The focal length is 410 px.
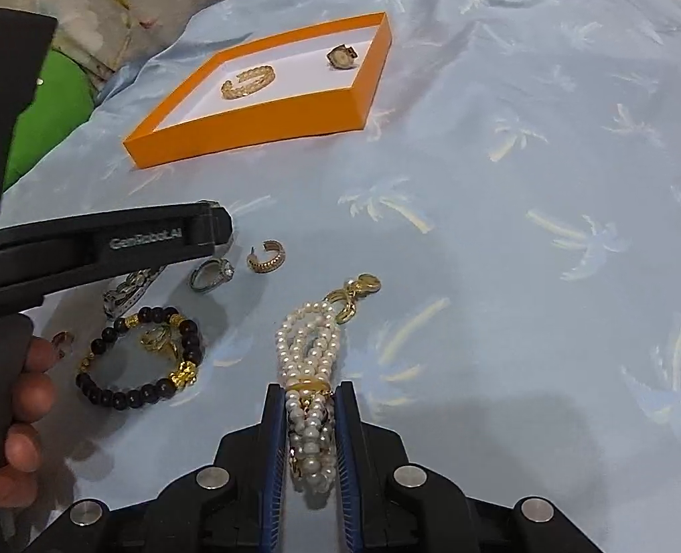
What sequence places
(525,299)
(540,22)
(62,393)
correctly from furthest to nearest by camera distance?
(540,22)
(62,393)
(525,299)

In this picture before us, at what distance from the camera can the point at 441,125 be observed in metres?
0.241

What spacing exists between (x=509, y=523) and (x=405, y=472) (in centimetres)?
2.4

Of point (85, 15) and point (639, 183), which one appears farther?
point (85, 15)

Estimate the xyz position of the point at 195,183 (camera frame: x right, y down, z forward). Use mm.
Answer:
(-101, -66, 273)

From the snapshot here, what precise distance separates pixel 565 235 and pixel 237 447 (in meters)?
0.152

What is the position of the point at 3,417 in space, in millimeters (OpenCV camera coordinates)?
(-115, 47, 101)

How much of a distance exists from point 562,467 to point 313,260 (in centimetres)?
13.3

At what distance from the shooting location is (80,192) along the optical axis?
13.41 inches

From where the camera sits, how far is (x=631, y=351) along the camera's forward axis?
4.59 inches

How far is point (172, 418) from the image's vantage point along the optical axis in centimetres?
14.5

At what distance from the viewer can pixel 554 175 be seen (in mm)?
187

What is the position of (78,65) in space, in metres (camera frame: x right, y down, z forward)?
(-0.459, -0.389, 0.563)

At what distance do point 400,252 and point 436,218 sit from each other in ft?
0.085

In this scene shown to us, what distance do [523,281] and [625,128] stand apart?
0.510 feet

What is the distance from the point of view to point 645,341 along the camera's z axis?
0.117 metres

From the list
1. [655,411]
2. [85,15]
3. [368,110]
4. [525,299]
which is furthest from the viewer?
[85,15]

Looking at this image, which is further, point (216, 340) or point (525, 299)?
point (216, 340)

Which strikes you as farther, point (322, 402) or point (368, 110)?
point (368, 110)

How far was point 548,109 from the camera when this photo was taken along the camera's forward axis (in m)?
0.233

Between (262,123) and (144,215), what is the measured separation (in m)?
0.177

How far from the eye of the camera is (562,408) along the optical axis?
0.368 feet

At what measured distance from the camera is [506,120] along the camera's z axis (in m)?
0.231
